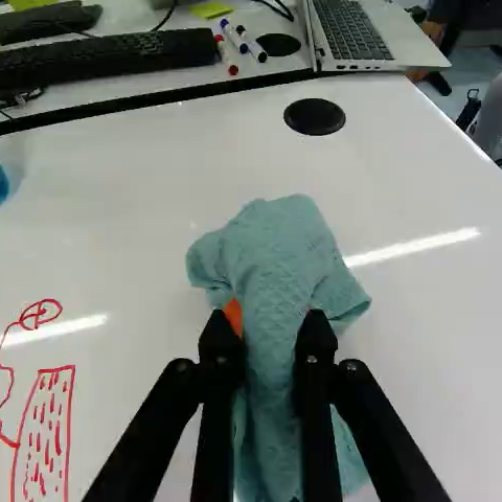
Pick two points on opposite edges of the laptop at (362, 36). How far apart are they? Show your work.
True size ~ 22.5 cm
Edges: (307, 36), (426, 36)
Size in the image = 426 - 307 = 119 px
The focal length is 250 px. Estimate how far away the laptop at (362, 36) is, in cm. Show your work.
Depth = focal length * true size / size in the image = 250 * 22.5 / 119 = 47.3 cm
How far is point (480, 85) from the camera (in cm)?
180.7
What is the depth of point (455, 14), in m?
1.554
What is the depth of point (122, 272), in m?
0.249
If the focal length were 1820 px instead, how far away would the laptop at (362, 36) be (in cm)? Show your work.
Depth = focal length * true size / size in the image = 1820 * 22.5 / 119 = 344.1 cm
